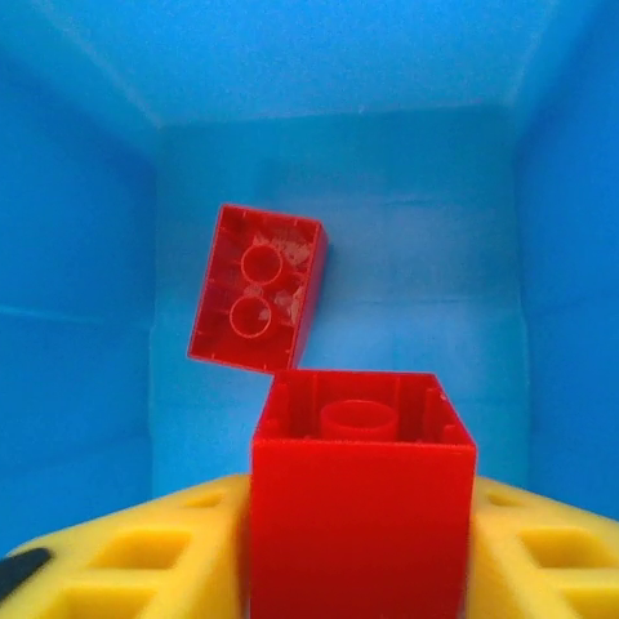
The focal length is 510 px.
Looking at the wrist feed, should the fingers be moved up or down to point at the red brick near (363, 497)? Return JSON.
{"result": "up"}
